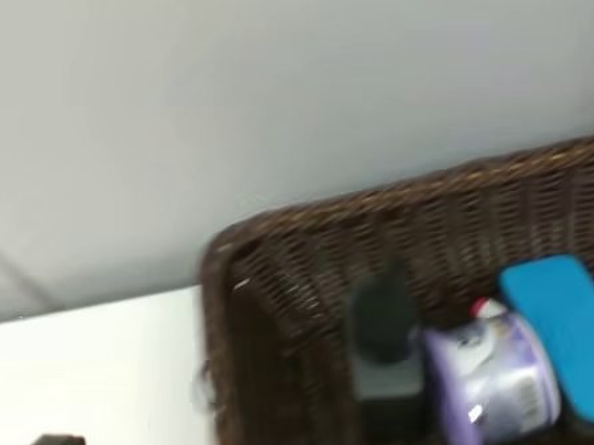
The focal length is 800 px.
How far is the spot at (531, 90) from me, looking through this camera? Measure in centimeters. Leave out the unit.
50.1
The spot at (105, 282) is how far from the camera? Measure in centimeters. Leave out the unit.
60.6
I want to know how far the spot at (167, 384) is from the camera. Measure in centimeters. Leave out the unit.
51.7
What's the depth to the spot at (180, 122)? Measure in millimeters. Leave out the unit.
480
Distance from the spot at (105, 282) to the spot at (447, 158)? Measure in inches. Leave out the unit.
10.5
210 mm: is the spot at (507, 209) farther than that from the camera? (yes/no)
Yes.
